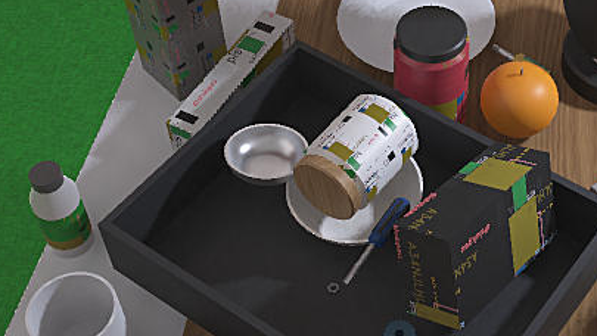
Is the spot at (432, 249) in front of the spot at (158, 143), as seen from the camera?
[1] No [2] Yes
[2] Yes
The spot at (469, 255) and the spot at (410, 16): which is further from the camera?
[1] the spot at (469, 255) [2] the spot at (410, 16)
[2] the spot at (410, 16)
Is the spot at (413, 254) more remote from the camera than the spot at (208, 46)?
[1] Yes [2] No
[2] No
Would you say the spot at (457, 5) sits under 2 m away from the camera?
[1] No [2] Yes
[2] Yes
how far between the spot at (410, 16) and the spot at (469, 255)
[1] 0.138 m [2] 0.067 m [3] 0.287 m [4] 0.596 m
[3] 0.287 m
